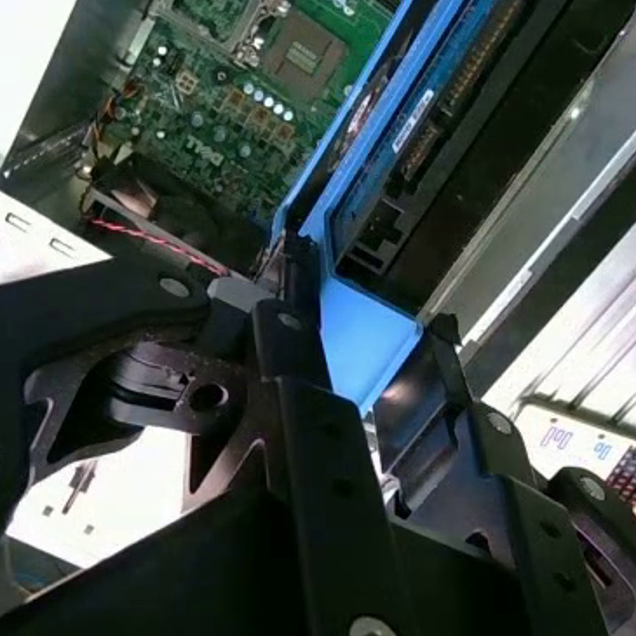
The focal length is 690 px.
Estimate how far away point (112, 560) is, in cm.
6.9
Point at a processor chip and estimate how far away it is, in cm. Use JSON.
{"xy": [304, 56], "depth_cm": 42.5}
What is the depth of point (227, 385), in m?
0.110
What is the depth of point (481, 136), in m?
0.139
